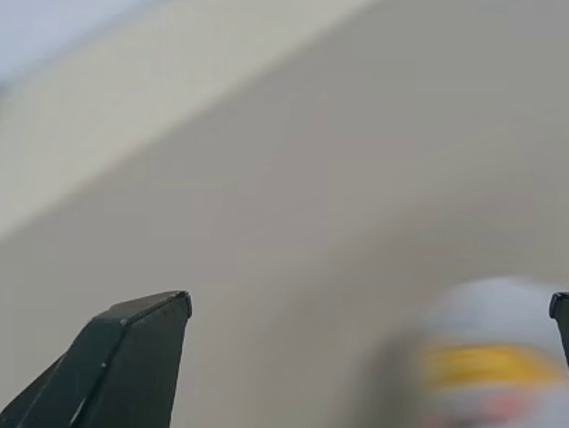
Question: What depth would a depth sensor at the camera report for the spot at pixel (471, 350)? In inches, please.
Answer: 7.1 inches

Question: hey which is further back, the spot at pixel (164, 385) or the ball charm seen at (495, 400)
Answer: the ball charm seen at (495, 400)

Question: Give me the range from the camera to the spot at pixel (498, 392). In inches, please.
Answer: 6.6 inches

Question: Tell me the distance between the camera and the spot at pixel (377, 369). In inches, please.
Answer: 7.6 inches

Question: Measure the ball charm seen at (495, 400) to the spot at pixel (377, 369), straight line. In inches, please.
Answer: 1.7 inches

